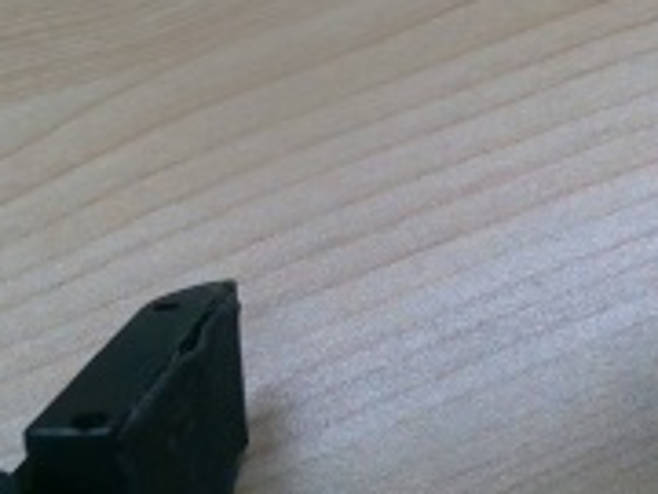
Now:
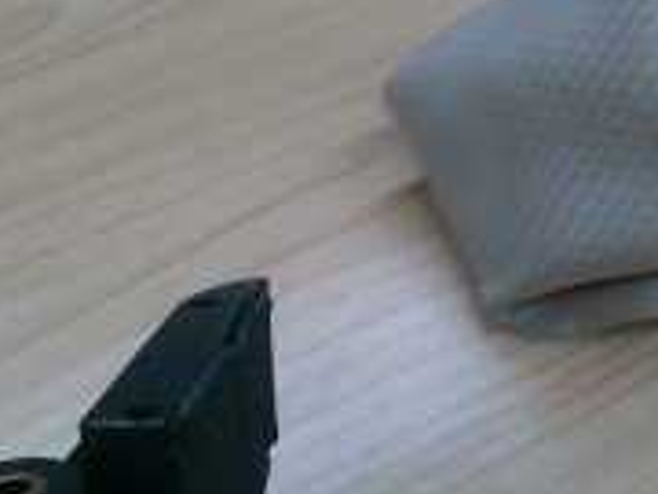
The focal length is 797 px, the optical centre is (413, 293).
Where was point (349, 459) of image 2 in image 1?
out of view
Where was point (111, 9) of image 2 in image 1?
out of view
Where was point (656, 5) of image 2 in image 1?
out of view
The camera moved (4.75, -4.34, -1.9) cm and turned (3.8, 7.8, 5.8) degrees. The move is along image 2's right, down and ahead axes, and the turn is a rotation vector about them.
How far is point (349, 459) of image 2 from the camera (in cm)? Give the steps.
Same point in image 1: out of view, so can't triangulate
Depth by eye ≈ 15.2 cm
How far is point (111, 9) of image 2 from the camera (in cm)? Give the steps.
Same point in image 1: out of view, so can't triangulate
Depth by eye ≈ 22.3 cm
